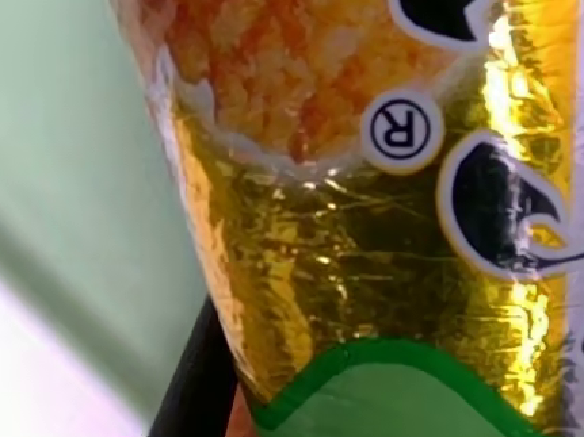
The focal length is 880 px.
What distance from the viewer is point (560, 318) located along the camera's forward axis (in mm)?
68

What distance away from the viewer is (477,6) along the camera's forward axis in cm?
6.0

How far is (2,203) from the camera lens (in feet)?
0.70

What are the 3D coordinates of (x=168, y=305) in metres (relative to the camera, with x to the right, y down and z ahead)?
(-0.029, 0.021, 0.213)

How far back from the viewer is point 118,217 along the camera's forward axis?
213mm

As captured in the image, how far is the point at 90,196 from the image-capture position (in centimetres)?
21.3

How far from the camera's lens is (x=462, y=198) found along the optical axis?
65 millimetres

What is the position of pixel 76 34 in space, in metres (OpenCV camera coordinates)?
(-0.051, -0.044, 0.213)

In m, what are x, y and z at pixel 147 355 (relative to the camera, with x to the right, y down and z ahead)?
(-0.035, 0.033, 0.213)

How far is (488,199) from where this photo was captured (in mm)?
64

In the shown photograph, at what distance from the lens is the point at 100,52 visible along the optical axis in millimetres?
213

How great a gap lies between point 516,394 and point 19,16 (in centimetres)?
17.8

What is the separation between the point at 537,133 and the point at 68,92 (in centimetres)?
16.8

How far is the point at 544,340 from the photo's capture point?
0.07 metres
